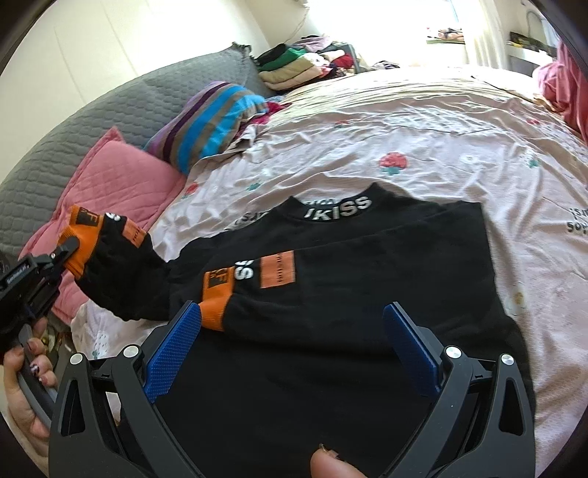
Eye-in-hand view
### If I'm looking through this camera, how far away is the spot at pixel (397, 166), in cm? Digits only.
34.2

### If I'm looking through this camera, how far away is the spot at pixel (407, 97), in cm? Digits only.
50.3

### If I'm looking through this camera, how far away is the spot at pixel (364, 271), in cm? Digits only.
22.5

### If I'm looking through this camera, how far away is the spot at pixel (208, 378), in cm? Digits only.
18.4

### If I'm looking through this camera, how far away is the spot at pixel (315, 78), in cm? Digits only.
143.9

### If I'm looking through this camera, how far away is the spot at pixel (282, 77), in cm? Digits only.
146.1

